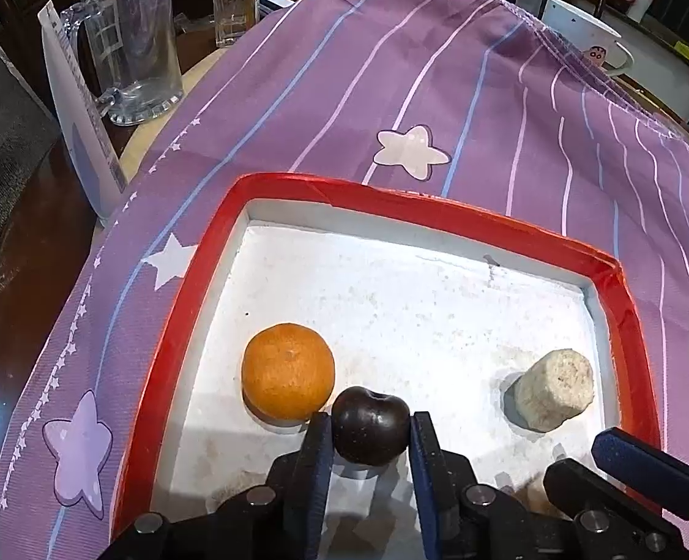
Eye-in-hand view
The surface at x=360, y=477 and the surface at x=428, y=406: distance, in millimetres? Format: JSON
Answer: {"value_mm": 40}
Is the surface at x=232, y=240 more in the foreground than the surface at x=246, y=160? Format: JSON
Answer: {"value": true}
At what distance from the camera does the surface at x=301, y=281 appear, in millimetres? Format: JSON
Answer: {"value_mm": 171}
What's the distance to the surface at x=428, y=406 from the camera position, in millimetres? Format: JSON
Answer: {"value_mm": 143}
